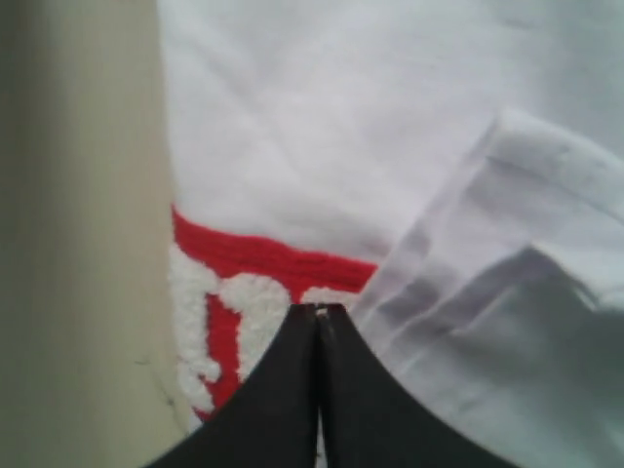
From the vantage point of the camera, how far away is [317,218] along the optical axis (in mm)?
161

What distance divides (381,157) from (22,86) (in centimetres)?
16.3

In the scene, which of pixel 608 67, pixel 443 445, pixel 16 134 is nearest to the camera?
pixel 443 445

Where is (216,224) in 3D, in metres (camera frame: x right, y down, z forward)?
(-0.035, 0.005, 0.180)

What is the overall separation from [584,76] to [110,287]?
8.24 inches

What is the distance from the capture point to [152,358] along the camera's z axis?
23.5cm

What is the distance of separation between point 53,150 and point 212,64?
97mm

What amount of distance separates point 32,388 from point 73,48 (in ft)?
0.69

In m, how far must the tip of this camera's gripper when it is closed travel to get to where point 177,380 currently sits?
0.13

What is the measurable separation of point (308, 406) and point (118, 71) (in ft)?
0.51

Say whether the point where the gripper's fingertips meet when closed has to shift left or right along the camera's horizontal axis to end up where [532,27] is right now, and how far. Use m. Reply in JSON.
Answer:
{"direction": "right", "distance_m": 0.055}

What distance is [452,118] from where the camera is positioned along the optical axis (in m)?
0.14

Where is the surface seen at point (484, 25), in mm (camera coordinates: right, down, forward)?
(46, -49, 127)

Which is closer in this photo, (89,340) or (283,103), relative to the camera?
(283,103)

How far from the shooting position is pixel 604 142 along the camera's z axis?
0.398ft

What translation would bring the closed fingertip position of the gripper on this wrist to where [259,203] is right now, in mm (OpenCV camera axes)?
(-20, -35, 50)

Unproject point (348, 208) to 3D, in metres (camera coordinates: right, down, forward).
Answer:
(0.013, -0.001, 0.156)

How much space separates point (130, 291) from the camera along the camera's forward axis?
0.740 feet

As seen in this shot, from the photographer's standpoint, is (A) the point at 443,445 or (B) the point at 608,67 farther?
(B) the point at 608,67

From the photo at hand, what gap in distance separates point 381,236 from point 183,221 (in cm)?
8.2

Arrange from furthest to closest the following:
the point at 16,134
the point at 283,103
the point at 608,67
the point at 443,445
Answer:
the point at 16,134 → the point at 283,103 → the point at 608,67 → the point at 443,445

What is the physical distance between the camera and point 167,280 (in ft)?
0.69

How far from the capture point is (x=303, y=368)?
0.282ft

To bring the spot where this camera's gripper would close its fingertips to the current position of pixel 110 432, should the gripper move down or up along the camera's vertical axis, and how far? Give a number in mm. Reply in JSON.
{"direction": "down", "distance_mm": 91}

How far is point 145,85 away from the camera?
7.16 inches

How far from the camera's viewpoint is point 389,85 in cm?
14.2

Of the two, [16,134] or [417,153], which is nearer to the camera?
[417,153]
